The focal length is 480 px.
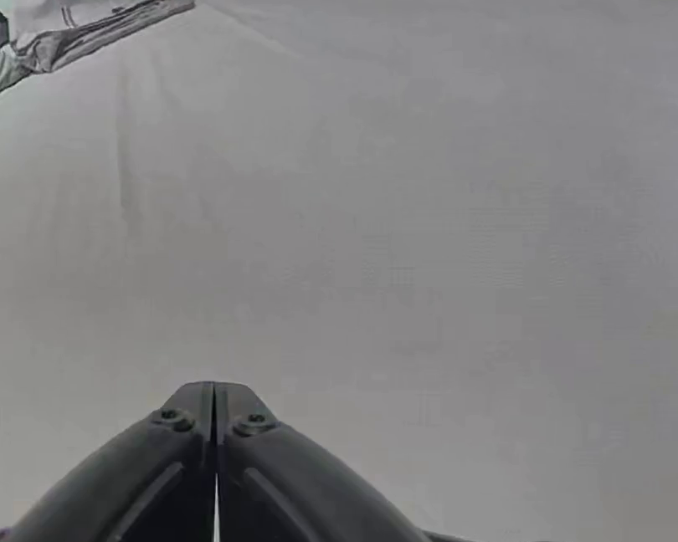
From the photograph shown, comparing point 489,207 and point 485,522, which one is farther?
point 489,207

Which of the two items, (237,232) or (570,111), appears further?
(570,111)

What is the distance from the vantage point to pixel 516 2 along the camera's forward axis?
0.596m

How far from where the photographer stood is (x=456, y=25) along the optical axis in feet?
1.778

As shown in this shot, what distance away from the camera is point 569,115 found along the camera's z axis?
0.384 metres

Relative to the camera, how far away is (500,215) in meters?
0.310

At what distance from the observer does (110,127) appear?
44.7cm

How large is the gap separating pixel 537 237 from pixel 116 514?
0.938 ft

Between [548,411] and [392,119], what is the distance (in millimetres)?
276

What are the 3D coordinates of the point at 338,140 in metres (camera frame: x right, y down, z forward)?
(0.001, -0.107, 0.385)

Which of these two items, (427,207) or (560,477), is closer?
(560,477)

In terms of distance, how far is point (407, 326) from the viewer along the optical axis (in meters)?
0.261

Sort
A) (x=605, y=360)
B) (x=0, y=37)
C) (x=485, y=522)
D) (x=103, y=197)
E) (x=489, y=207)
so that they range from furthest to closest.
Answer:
1. (x=0, y=37)
2. (x=103, y=197)
3. (x=489, y=207)
4. (x=605, y=360)
5. (x=485, y=522)

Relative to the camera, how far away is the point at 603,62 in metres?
0.448

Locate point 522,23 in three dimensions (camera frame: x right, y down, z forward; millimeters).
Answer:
(252, -299, 536)

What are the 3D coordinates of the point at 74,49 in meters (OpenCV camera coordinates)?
(-0.430, -0.360, 0.637)

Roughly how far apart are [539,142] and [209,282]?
275mm

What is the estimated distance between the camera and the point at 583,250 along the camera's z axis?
282mm

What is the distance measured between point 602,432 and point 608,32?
0.518 meters

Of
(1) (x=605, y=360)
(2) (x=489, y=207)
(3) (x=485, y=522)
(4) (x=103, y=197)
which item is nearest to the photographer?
(3) (x=485, y=522)

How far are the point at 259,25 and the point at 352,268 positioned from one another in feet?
1.618

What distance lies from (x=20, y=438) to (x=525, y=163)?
38.1 cm

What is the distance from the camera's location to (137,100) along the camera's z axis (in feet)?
1.598
